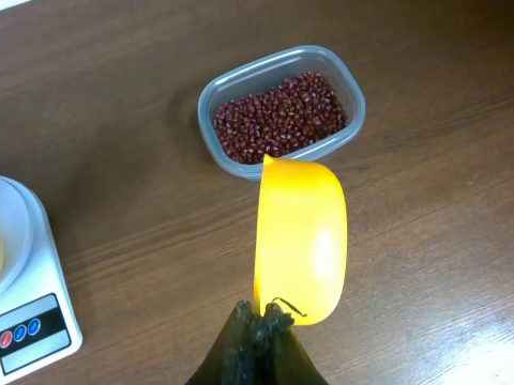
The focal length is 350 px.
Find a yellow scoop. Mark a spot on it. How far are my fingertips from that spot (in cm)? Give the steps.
Where the fingertips would meet: at (260, 319), depth ≈ 9.5 cm
Yellow scoop: at (301, 247), depth ≈ 9.5 cm
Forward = object depth - fingertip depth = 9.5 - 9.5 = 0.0 cm
Right of the fingertips ≈ 1.1 cm
Down from the fingertips ≈ -2.0 cm
Straight-line distance = √(forward² + right² + down²) = √(0.0² + 1.1² + (-2.0)²) = 2.3 cm
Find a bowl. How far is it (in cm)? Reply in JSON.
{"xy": [254, 78], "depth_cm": 37.2}
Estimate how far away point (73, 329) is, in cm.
33.9
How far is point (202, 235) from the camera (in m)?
0.38
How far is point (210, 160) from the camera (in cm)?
40.9
